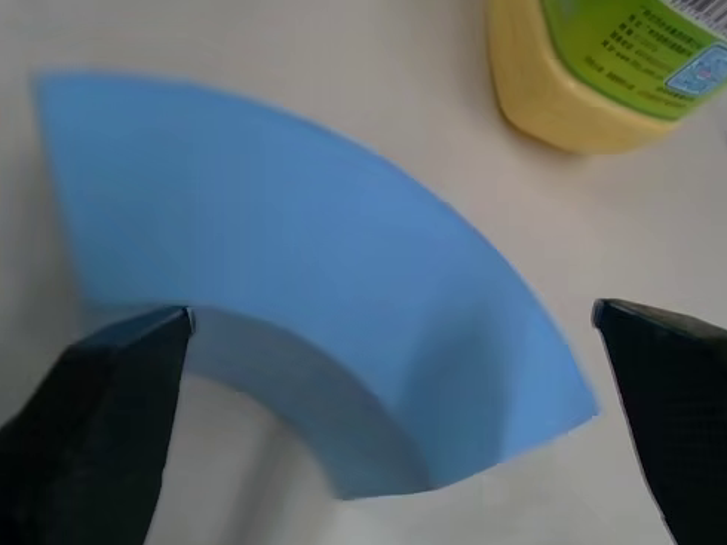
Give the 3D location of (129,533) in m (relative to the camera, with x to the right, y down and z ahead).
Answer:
(-0.029, 0.032, 0.072)

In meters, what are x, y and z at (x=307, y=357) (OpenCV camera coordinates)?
(-0.010, 0.016, 0.111)

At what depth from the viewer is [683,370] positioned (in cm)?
7.5

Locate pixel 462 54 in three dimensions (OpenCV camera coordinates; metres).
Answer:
(0.036, -0.080, 0.214)

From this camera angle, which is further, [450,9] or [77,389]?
[450,9]

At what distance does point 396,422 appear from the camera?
114 millimetres

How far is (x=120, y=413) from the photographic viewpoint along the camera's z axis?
7.0 centimetres

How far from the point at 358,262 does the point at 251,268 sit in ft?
0.06

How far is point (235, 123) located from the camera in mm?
102

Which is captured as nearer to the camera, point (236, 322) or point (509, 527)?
point (236, 322)

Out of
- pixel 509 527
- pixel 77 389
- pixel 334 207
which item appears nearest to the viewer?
pixel 77 389

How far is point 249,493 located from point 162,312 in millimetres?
61

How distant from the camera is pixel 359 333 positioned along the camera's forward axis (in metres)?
0.11

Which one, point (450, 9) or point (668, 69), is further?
point (450, 9)

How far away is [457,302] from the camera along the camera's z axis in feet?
0.36

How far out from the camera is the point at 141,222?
0.324 ft

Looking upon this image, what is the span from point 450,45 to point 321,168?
133mm

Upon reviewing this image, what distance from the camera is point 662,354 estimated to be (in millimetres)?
81

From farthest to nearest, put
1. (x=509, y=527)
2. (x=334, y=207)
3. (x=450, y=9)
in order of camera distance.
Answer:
(x=450, y=9) > (x=509, y=527) > (x=334, y=207)

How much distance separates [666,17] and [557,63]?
0.03 meters

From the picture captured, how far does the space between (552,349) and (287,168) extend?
6.2 cm

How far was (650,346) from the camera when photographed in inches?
3.31
